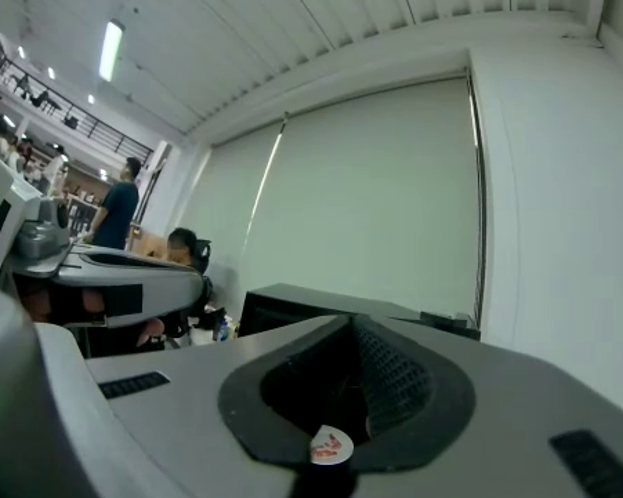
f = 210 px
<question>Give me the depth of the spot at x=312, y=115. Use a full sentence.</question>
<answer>The depth of the spot at x=312, y=115 is 187cm.</answer>
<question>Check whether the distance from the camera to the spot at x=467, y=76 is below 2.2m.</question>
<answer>yep</answer>
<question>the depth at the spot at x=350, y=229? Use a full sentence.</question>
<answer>The spot at x=350, y=229 appears at a camera distance of 135cm.</answer>
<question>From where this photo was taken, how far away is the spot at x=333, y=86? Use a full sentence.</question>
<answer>The camera sees the spot at x=333, y=86 at a depth of 154cm.</answer>
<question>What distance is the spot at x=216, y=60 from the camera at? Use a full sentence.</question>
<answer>The distance from the camera to the spot at x=216, y=60 is 176cm.</answer>
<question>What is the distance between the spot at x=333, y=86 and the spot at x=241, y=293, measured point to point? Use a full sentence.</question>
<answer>The distance separating the spot at x=333, y=86 and the spot at x=241, y=293 is roughly 204cm.</answer>
